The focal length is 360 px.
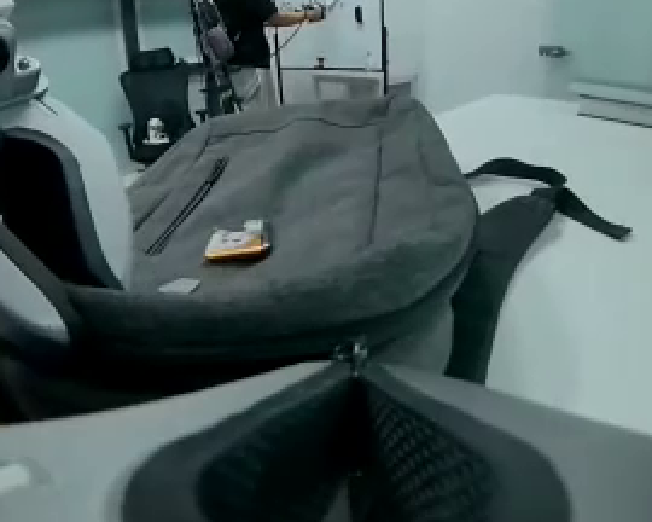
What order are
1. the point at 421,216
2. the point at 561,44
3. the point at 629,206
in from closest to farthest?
1. the point at 421,216
2. the point at 629,206
3. the point at 561,44

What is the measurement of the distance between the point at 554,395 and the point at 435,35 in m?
3.189

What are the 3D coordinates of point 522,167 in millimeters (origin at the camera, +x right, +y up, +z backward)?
(252, 113, -414)

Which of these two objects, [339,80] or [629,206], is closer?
[629,206]

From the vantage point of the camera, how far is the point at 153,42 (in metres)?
2.690

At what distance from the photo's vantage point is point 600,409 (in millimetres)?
165

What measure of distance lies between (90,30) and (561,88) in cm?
363.6

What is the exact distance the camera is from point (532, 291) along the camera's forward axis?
0.246m

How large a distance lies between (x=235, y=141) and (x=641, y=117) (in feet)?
2.795

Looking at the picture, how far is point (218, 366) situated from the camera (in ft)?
0.380

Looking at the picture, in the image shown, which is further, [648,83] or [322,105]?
[648,83]

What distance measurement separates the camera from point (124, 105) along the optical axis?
105.85 inches

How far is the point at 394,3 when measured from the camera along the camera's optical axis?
268.0cm

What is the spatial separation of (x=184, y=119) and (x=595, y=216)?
2.957m

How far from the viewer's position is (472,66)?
8.166 ft

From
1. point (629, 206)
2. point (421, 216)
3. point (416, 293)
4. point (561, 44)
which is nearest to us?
point (416, 293)

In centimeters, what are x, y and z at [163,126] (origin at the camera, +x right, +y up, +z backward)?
(-129.9, 100.3, -261.6)

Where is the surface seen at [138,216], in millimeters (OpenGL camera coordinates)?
(-179, 38, -331)

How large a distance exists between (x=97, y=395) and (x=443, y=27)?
3248 millimetres

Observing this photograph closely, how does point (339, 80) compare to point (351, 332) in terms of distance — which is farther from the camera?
point (339, 80)

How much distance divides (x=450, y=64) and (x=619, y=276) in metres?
2.989

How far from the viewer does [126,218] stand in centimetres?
13.7

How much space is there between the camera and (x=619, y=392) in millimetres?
170
